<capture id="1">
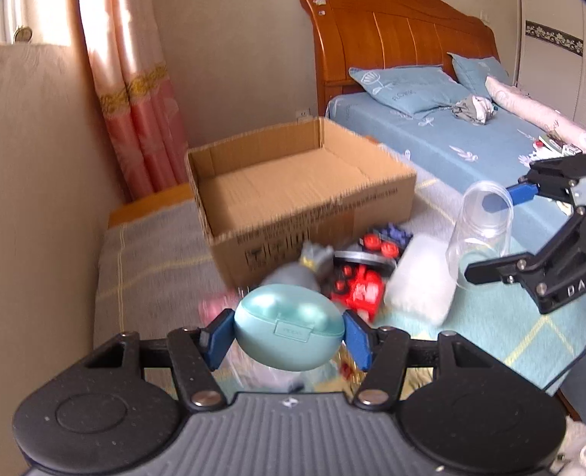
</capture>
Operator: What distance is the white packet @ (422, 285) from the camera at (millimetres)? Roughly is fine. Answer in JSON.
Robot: {"estimate_mm": 236}
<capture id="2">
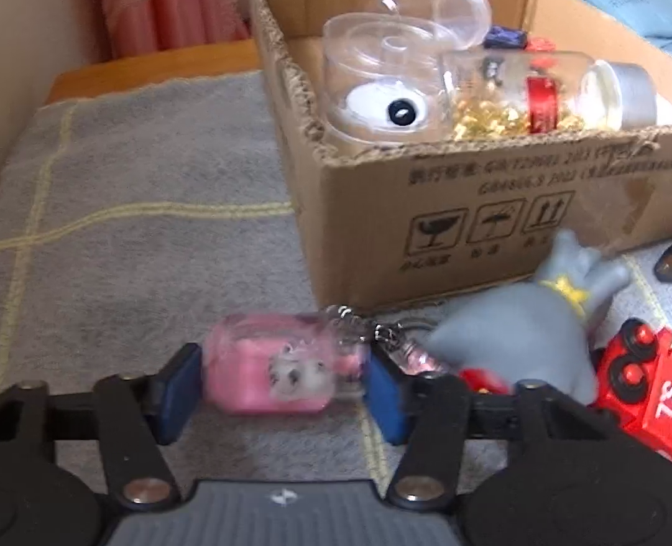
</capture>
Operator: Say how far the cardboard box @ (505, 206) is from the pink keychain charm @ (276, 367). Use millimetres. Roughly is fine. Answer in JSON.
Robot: {"estimate_mm": 92}
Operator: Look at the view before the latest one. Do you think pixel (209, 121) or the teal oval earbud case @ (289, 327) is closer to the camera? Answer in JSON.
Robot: {"estimate": "teal oval earbud case @ (289, 327)"}
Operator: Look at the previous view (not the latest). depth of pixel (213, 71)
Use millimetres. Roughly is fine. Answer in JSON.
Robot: {"estimate_mm": 1111}
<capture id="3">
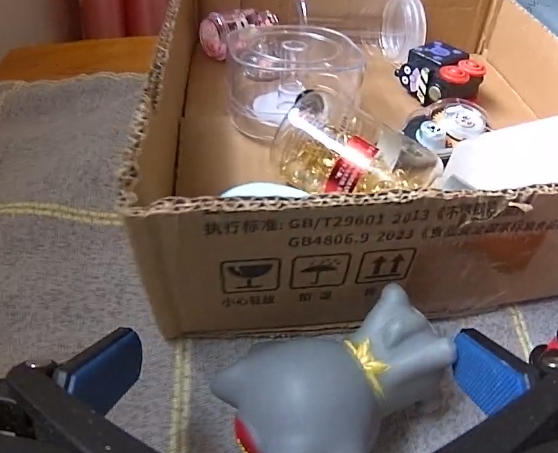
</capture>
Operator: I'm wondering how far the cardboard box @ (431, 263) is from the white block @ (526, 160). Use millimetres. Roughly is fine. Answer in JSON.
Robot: {"estimate_mm": 80}
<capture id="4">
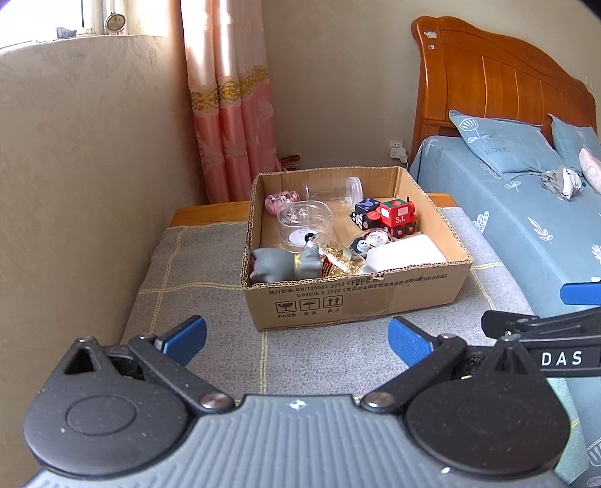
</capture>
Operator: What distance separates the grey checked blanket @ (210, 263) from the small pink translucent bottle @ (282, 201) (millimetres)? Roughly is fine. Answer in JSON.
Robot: {"estimate_mm": 147}
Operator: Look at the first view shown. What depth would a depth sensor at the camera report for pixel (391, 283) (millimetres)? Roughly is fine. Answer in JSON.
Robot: {"estimate_mm": 254}
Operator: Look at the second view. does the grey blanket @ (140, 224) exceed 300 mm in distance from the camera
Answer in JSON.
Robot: {"estimate": false}
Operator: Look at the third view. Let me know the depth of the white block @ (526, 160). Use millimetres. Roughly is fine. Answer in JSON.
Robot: {"estimate_mm": 201}
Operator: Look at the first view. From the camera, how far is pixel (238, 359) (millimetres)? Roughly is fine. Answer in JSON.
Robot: {"estimate_mm": 241}
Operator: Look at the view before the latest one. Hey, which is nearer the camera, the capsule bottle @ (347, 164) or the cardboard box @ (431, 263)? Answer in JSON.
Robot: {"estimate": "cardboard box"}
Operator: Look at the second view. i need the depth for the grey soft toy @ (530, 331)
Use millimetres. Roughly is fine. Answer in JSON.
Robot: {"estimate_mm": 134}
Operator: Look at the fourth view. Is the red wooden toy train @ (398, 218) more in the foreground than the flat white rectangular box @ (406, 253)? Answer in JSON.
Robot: {"estimate": false}
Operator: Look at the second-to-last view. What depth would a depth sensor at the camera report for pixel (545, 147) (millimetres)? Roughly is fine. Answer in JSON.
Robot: {"estimate_mm": 207}
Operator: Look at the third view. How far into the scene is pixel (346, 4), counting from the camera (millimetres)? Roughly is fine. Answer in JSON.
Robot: {"estimate_mm": 327}
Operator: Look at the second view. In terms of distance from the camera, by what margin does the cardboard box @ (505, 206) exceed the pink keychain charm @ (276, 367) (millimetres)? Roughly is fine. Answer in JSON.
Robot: {"estimate_mm": 23}
